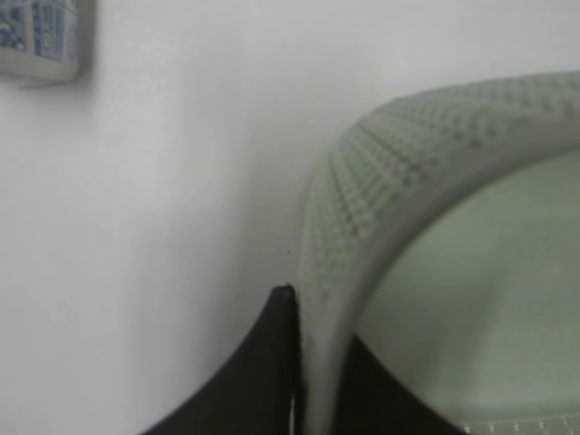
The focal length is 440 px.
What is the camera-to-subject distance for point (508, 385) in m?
0.191

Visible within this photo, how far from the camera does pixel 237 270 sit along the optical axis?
0.225 metres

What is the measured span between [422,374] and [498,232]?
6.5 centimetres

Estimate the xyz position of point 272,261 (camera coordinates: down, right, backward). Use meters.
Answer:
(0.029, -0.010, -0.226)

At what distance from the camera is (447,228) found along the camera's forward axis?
0.537ft

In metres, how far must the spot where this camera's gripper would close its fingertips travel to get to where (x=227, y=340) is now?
0.122

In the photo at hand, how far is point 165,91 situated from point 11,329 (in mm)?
134

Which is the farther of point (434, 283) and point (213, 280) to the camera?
point (213, 280)

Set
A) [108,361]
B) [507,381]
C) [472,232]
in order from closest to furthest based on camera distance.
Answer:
[472,232], [507,381], [108,361]

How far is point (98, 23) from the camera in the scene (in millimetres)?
195

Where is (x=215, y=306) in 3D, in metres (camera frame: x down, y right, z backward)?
(0.052, -0.039, -0.226)

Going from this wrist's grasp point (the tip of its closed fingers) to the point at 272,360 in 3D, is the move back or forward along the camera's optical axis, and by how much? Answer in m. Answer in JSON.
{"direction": "back", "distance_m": 0.038}

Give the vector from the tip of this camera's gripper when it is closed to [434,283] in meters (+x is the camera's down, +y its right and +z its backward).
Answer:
(-0.002, 0.052, -0.051)

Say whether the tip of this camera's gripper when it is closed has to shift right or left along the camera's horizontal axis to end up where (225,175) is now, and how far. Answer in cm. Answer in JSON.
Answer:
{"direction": "left", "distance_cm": 3.5}

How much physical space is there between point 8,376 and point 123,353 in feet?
0.178

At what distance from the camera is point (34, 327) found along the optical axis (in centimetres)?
21.4

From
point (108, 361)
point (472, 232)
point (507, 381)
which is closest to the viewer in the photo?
point (472, 232)

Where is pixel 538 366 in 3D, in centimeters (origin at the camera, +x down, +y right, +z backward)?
(6.9, 10.5, -19.1)

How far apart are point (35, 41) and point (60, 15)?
0.071ft

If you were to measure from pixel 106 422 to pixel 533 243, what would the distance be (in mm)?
217

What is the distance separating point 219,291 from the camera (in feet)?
0.739

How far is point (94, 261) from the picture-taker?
0.213 m

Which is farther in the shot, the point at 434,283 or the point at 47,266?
the point at 47,266

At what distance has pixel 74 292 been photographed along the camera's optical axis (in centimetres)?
21.4

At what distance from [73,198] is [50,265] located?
34 mm

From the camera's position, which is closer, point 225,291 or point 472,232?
point 472,232

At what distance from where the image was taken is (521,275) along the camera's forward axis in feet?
0.577
